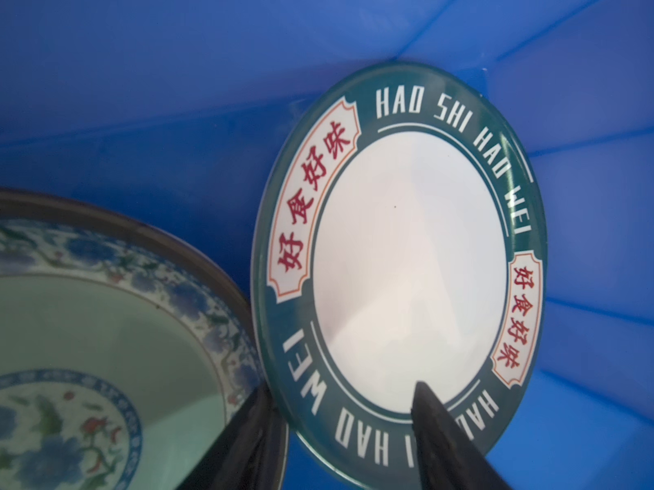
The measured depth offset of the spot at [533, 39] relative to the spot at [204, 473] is 8 centimeters.
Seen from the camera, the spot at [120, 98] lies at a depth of 9 centimeters.
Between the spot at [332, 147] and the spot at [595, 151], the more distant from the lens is the spot at [595, 151].
